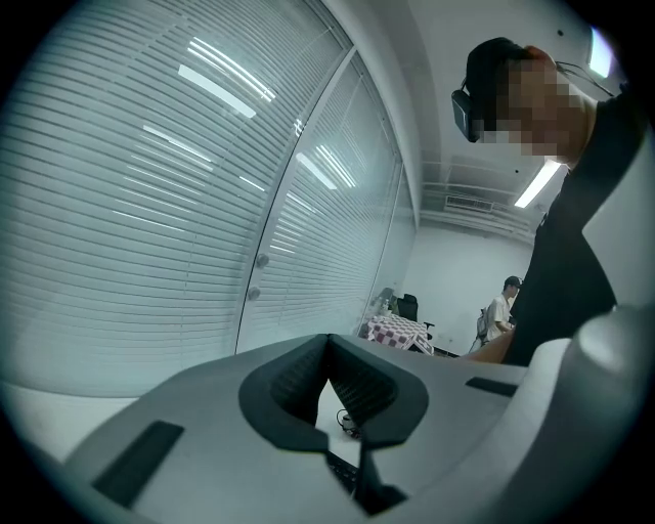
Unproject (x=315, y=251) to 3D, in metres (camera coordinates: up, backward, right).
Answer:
(0.043, -0.669, -0.053)

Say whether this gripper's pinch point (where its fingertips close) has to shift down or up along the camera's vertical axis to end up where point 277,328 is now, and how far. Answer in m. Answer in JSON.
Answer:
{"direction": "down", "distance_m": 0.212}

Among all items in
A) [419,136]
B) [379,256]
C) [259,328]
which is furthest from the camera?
[419,136]

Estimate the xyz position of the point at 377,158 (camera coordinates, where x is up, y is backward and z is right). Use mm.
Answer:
(749, -972, 356)

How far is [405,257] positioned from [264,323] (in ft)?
9.721

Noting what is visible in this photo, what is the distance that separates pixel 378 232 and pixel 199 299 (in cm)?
125.2

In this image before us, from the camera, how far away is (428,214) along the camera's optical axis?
10.392 feet

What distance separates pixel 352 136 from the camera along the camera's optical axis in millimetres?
689

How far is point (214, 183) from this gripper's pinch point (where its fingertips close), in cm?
41.3

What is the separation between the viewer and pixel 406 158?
1483 mm

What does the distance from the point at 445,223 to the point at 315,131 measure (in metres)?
4.137

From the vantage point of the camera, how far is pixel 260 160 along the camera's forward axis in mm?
374

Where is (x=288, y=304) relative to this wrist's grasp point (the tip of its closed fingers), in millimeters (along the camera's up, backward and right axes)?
(-121, -487, -168)

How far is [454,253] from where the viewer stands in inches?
123.94

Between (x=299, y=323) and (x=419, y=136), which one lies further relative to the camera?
(x=419, y=136)

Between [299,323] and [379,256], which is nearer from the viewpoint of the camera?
[299,323]

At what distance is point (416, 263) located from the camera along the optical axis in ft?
11.539

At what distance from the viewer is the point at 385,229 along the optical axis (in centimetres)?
139.8

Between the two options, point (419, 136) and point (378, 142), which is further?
point (419, 136)

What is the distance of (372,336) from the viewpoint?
5.200ft

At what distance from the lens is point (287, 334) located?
62.0 centimetres

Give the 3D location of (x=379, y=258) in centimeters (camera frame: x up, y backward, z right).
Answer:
(2.6, -143.3, 48.9)

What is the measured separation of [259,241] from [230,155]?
24.8cm

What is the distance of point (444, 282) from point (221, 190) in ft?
14.001

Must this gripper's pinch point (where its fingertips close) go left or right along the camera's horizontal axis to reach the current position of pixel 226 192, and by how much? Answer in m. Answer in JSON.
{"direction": "left", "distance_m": 0.262}

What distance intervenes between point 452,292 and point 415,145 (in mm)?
3260

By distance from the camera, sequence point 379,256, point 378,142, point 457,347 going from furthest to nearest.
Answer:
point 457,347 > point 379,256 > point 378,142
